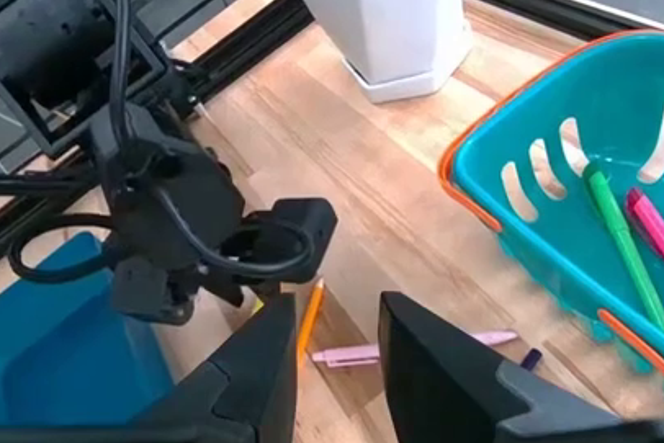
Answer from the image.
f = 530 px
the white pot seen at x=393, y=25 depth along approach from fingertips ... 39.6 cm
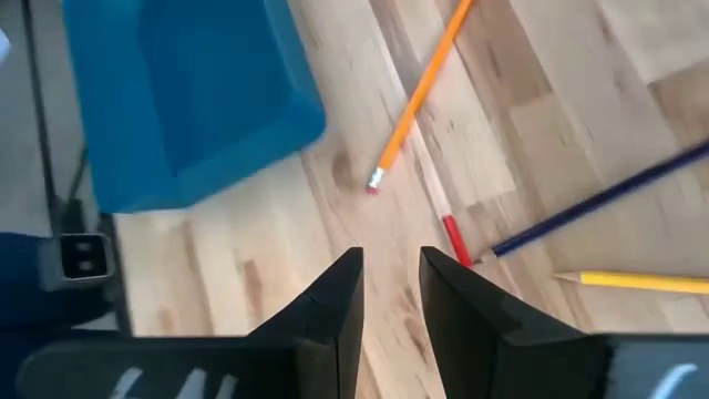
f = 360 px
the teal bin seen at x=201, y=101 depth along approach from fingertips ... 25.6 cm
